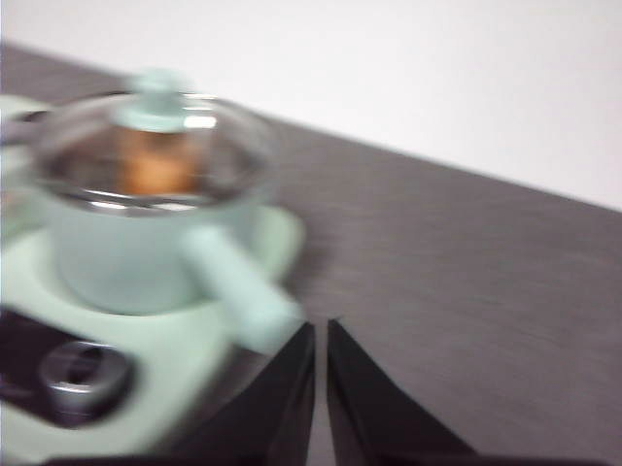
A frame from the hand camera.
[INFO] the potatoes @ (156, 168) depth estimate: 28.9 centimeters.
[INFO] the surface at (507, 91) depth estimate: 60.2 centimeters.
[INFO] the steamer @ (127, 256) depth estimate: 25.7 centimeters.
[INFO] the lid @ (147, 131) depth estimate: 27.2 centimeters.
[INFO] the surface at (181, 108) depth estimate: 28.4 centimeters.
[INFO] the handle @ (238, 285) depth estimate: 23.4 centimeters.
